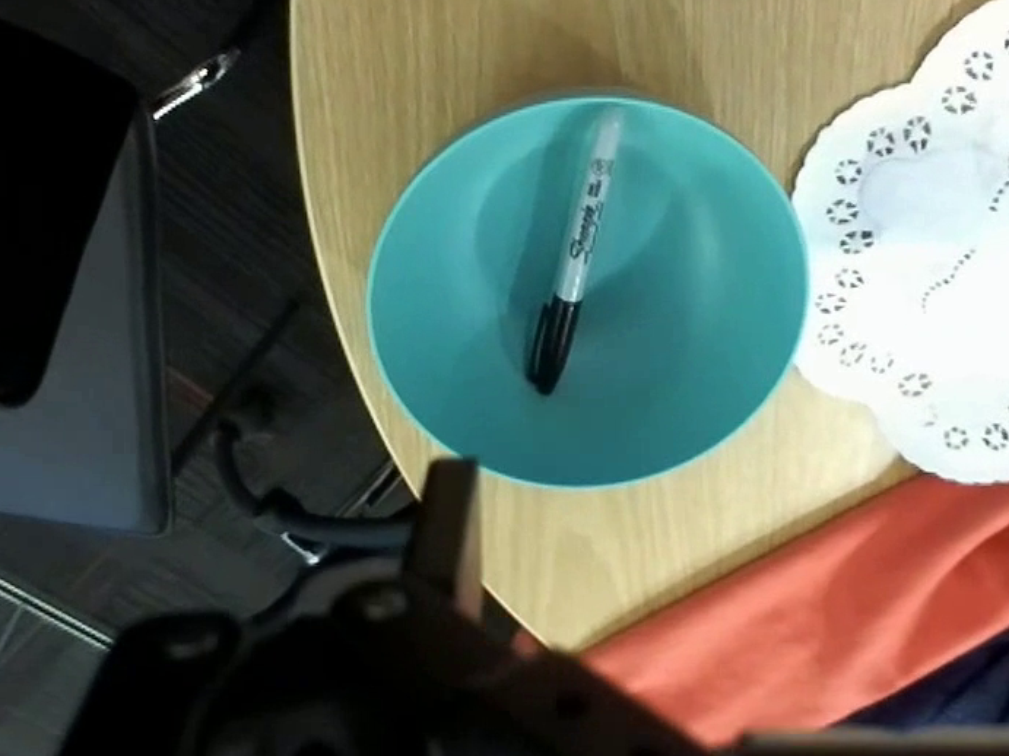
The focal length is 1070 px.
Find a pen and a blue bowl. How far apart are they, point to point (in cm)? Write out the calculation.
Pen: pixel (552, 337), depth: about 44.5 cm
Blue bowl: pixel (689, 323), depth: about 47.1 cm
Gap across the image: about 6.0 cm
Depth gap = 47.1 - 44.5 = 2.6 cm
Distance = sqrt(gap across the image^2 + depth gap^2) = sqrt(6.0^2 + 2.6^2) = 6.5 cm
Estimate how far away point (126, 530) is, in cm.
84.1
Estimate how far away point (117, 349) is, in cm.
74.7
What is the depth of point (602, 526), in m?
0.555
